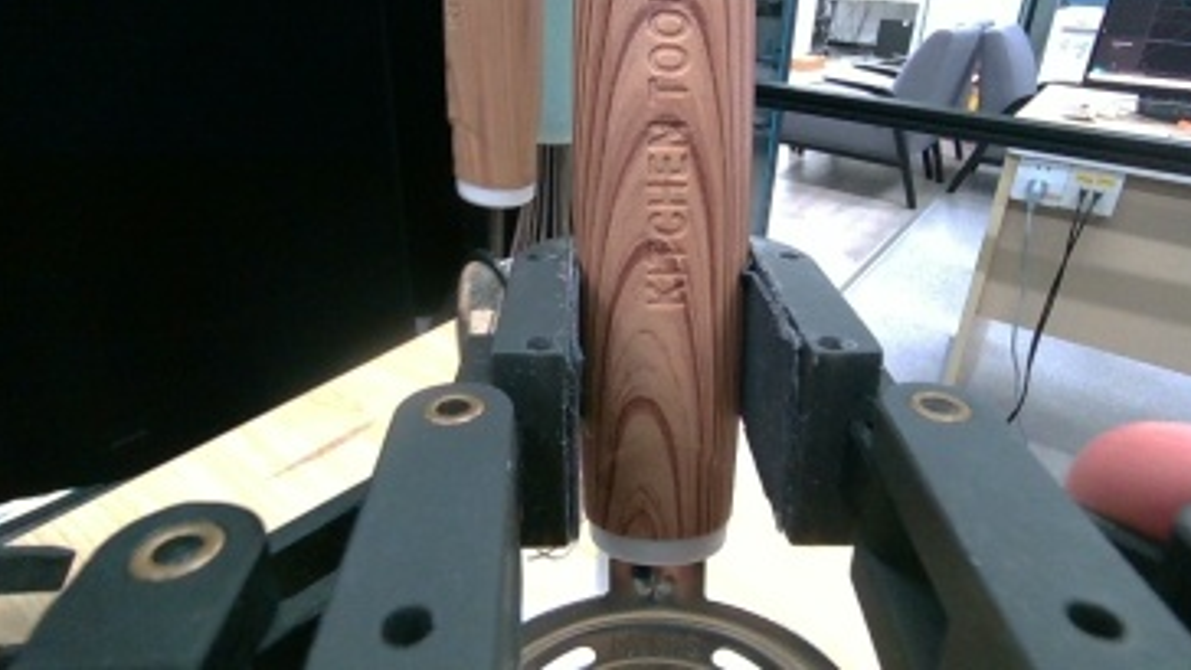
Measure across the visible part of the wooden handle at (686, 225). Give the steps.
True size ≈ 2.2 cm
Edges: (577, 225), (747, 225)
Apparent size = 747 - 577 = 170 px
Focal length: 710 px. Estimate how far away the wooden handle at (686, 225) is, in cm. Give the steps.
Distance from the camera = focal length · true size / apparent size = 710 · 2.2 / 170 = 9.2 cm
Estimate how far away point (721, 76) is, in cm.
8.8
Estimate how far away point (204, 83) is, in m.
1.057
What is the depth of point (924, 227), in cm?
289.0
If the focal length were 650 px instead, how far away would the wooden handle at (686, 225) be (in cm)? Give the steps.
Distance from the camera = focal length · true size / apparent size = 650 · 2.2 / 170 = 8.4 cm
